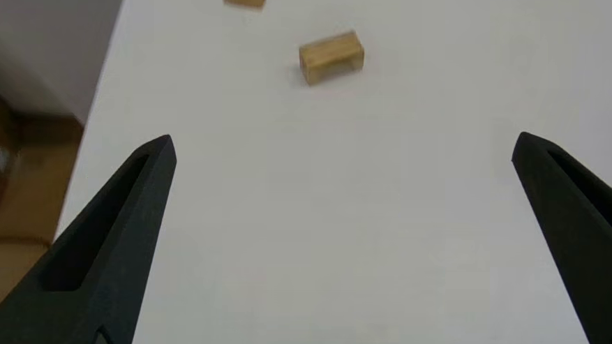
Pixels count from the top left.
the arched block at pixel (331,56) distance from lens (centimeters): 43.9
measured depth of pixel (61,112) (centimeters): 127.2
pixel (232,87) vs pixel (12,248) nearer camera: pixel (232,87)
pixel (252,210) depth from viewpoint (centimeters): 40.4
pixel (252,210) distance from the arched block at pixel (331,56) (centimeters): 16.8
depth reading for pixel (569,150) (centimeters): 41.8
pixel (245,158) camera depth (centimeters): 42.7
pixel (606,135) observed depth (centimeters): 42.4
